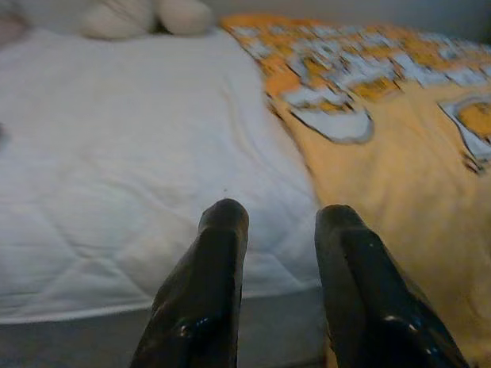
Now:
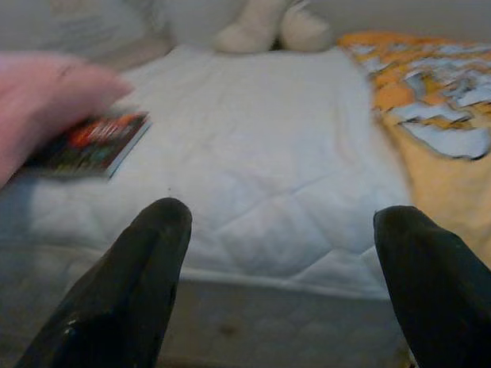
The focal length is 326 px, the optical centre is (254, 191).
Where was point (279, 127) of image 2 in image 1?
[170, 124]
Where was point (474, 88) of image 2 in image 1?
[349, 71]
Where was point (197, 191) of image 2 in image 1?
[83, 214]
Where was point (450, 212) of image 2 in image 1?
[348, 196]
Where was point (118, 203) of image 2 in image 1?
out of view
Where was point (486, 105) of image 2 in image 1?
[361, 87]
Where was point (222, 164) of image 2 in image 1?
[110, 176]
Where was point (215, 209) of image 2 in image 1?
[109, 232]
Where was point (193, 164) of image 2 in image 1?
[72, 181]
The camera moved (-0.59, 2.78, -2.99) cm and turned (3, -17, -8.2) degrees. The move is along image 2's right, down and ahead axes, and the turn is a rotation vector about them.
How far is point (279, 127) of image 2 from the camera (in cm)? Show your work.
Same point in image 1: (170, 124)
Lens distortion: small
With the camera's turn undone = (170, 124) rotated by (-3, 17, 8.2) degrees = (277, 139)
Shift in y = 139 - 127 = 12 px
Pixels from centre = 139 - 191 = -52 px
Depth = (focal length · move down - pixels from centre · move ahead) / shift = (326 · 2.78 - (-52) · (-2.99)) / 12 = (906.28 - 155.48) / 12 = 750.8 / 12 = 62.6 cm
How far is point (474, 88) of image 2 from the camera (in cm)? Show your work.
Same point in image 1: (349, 71)
Lens distortion: small
With the camera's turn undone = (349, 71) rotated by (-3, 17, 8.2) degrees = (483, 97)
Shift in x = 483 - 474 = 9 px, too small to triangulate
Estimated depth ≈ 73.3 cm
